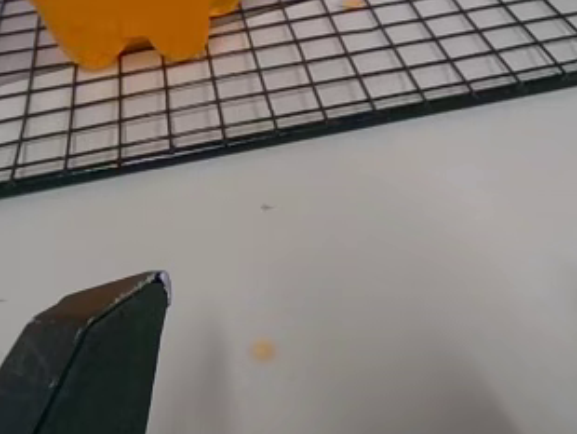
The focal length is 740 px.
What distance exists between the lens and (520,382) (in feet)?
0.421

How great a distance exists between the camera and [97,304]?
0.286ft

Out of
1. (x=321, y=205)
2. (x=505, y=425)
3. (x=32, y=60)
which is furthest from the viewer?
(x=32, y=60)

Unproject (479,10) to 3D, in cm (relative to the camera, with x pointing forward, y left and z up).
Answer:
(22.1, -5.8, 6.2)

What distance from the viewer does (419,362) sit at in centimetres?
13.5

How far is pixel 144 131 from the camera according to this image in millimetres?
201

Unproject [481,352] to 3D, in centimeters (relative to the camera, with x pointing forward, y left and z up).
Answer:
(13.4, -3.6, -2.6)

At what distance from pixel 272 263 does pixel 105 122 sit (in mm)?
73

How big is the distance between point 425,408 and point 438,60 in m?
0.112

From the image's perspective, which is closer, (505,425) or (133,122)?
(505,425)

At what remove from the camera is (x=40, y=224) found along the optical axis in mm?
180

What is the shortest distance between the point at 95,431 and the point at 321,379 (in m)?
0.066

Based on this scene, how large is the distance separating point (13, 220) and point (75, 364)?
0.119 meters

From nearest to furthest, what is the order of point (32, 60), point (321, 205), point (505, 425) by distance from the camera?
point (505, 425) → point (321, 205) → point (32, 60)

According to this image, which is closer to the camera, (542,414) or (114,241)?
(542,414)

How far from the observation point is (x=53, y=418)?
6.7 cm

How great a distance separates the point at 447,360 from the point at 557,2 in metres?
0.134

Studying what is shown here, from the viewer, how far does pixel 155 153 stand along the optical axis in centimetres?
18.8

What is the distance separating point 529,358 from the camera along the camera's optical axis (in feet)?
0.434

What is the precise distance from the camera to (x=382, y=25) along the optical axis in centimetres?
22.0

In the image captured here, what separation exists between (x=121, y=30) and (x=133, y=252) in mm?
71

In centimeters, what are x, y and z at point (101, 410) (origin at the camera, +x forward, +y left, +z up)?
(7.8, 2.0, -2.0)

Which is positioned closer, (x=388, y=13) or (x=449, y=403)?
(x=449, y=403)
